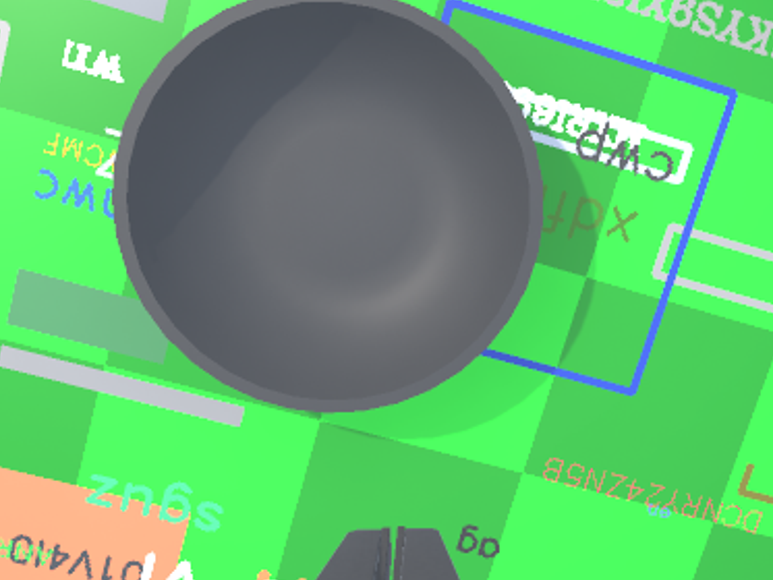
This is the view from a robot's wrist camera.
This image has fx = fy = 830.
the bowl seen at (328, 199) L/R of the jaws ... left
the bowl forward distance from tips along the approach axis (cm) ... 10.0
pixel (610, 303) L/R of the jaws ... right
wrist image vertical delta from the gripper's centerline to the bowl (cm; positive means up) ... 1.5
